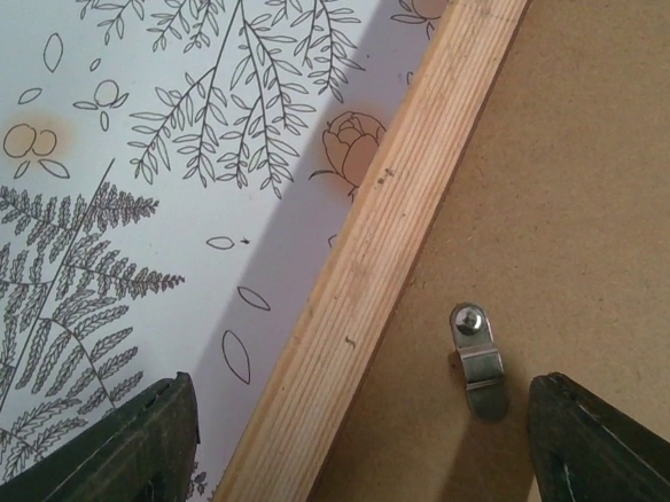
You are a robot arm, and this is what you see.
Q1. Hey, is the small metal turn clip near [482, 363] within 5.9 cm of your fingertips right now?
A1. Yep.

